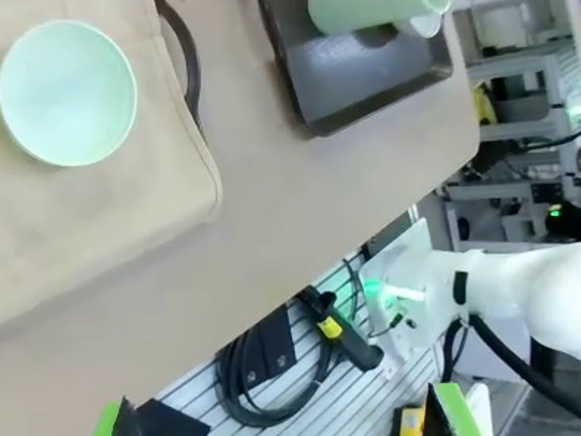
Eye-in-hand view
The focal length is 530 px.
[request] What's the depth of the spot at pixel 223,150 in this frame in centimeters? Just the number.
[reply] 54.6
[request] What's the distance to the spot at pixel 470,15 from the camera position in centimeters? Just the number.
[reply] 292.0
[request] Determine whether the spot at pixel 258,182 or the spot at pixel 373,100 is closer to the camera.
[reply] spot at pixel 258,182
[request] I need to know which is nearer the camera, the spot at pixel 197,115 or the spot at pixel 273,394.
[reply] spot at pixel 197,115
